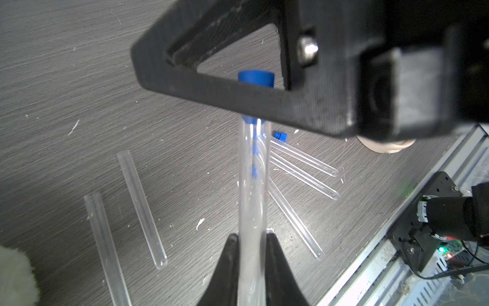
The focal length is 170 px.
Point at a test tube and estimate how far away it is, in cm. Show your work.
Location: (124, 157)
Opposite edges: (122, 151), (163, 267)
Apparent size = sqrt((163 - 122)^2 + (267 - 151)^2) = 123 px
Actual size ≈ 15.5 cm
Depth = focal length * actual size / apparent size = 170 * 15.5 / 123 = 21.4 cm
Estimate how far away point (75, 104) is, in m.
0.246
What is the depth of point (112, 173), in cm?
23.2
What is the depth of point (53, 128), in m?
0.231
